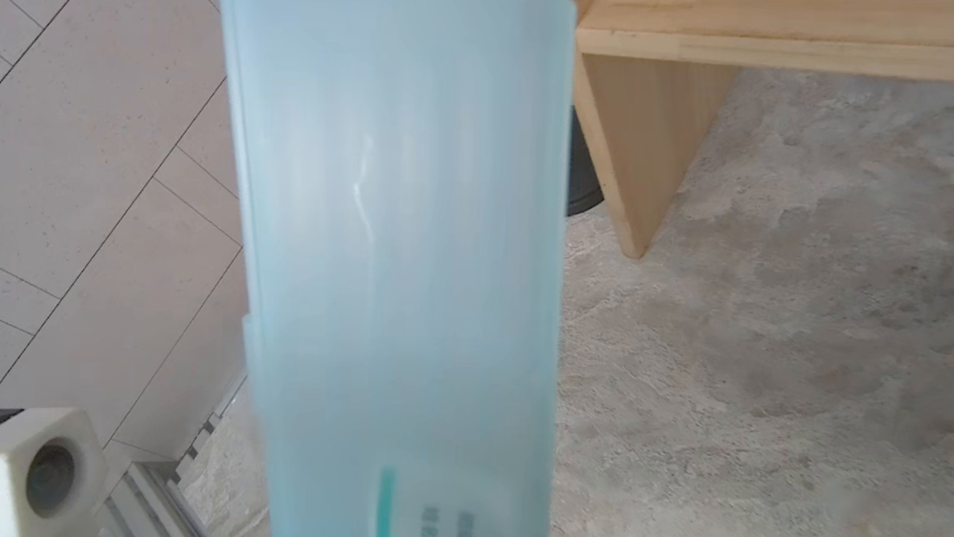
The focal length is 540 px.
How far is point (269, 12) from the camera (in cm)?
11.7
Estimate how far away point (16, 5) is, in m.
0.432
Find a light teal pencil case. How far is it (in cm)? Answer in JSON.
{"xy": [400, 229], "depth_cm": 12.6}
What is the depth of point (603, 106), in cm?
31.6
